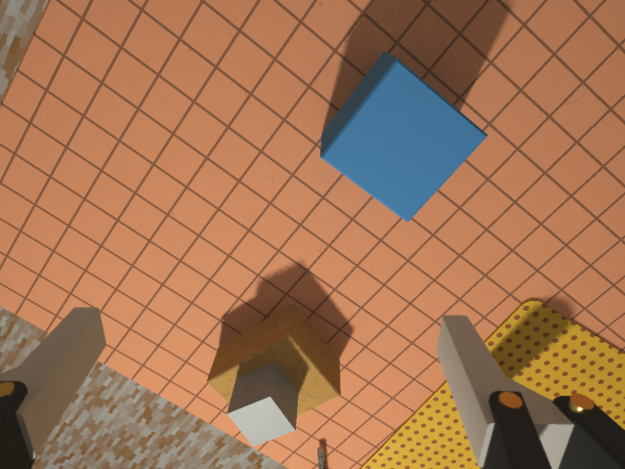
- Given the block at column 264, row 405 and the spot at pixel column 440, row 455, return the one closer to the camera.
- the block at column 264, row 405
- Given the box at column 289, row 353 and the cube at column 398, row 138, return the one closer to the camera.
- the cube
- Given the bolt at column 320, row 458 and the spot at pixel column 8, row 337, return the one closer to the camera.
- the bolt at column 320, row 458
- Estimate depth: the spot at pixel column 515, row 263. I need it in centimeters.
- 27.9 centimeters
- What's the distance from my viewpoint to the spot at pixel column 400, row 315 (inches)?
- 11.7 inches
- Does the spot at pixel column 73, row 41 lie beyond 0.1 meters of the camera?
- yes
